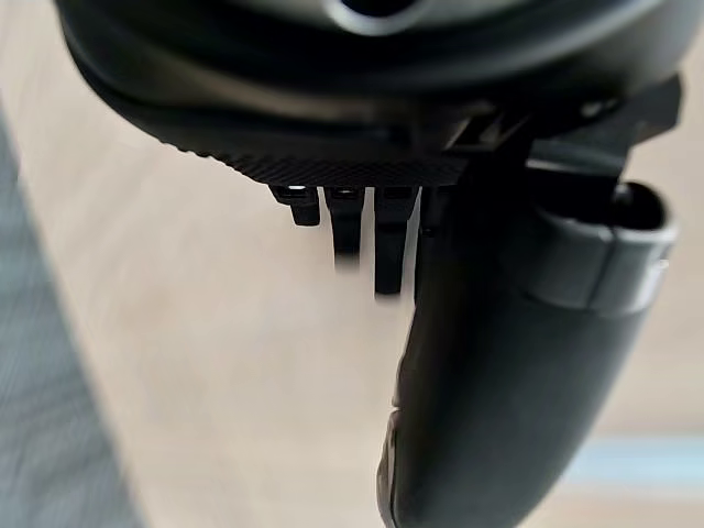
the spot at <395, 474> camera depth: 7.2 cm
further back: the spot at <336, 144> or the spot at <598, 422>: the spot at <598, 422>
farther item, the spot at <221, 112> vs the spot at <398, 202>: the spot at <398, 202>
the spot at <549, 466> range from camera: 5.7 cm
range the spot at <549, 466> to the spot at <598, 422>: 16.8 cm
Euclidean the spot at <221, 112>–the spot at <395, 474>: 7.6 cm
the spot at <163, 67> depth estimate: 4.0 cm
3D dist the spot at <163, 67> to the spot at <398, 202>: 9.9 cm
